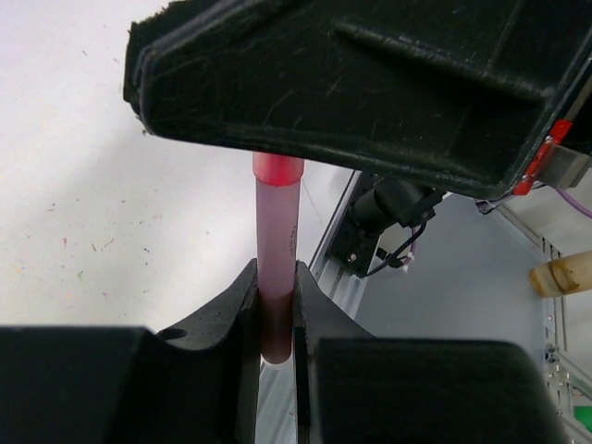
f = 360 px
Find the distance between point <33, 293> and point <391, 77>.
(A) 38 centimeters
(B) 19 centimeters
A
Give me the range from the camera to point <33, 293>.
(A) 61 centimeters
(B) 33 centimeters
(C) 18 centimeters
B
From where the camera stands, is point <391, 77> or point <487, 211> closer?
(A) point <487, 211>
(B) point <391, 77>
B
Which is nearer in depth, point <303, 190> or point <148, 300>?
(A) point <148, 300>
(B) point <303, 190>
A
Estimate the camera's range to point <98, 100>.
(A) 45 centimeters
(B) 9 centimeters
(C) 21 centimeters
A
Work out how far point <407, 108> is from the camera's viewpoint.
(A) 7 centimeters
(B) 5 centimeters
A
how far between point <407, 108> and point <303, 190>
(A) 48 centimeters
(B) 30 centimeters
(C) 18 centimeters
A
